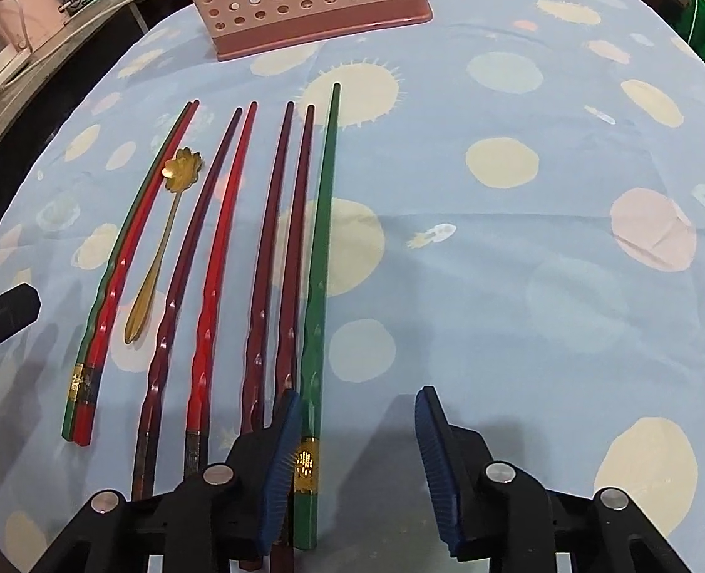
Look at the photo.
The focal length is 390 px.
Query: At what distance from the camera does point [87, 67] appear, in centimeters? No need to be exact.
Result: 48 cm
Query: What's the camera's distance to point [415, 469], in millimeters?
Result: 116 mm
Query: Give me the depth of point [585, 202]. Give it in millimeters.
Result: 148 mm
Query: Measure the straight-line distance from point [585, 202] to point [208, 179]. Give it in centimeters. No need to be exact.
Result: 19 cm
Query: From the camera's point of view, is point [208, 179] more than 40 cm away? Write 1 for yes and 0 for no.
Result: 0
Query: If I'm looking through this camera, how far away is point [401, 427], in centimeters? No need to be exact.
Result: 12 cm
